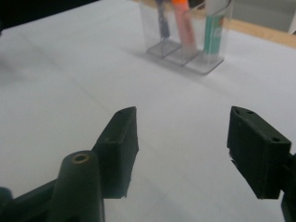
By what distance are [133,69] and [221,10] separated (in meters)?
0.151

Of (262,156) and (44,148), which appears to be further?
(44,148)

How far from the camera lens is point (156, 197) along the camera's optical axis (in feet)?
0.562

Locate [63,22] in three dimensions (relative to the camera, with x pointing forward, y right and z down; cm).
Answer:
(50.0, -20.2, -21.3)

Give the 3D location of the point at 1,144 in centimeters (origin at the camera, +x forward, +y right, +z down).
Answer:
(23.9, -16.4, 3.8)

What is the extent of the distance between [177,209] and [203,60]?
198 mm

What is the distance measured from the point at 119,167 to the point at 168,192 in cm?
11.3

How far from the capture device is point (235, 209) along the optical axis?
15.6 cm

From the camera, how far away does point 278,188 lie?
0.071 meters

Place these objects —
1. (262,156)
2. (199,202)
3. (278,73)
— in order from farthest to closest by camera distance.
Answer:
(278,73), (199,202), (262,156)

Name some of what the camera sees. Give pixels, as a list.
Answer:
- clear plastic holder [187, 59]

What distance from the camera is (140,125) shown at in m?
0.233

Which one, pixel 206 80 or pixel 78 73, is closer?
pixel 206 80

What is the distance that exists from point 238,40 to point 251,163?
1.088ft

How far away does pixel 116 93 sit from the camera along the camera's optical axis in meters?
0.279

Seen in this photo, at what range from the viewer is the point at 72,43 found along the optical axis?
0.414 metres

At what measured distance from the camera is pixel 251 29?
42.2cm

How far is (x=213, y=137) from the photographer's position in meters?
0.208
